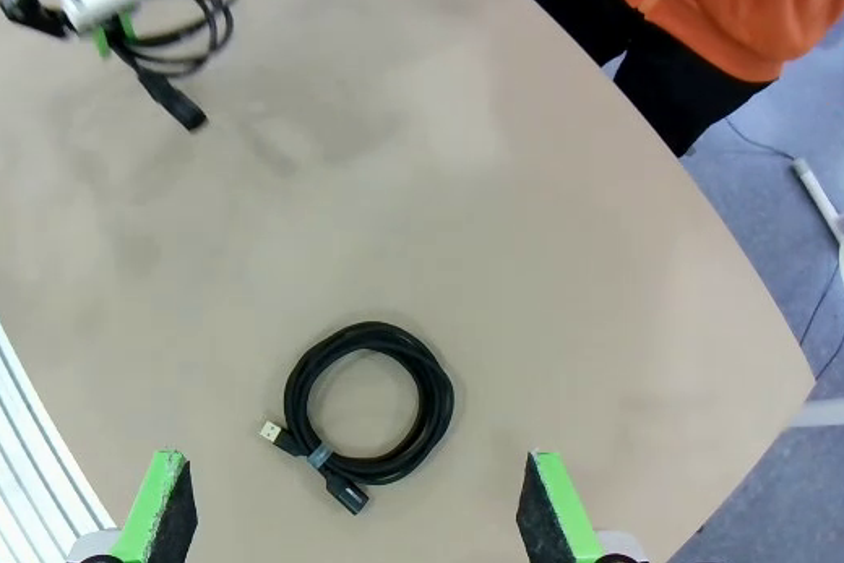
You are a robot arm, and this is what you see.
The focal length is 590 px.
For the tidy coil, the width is 11.7 cm.
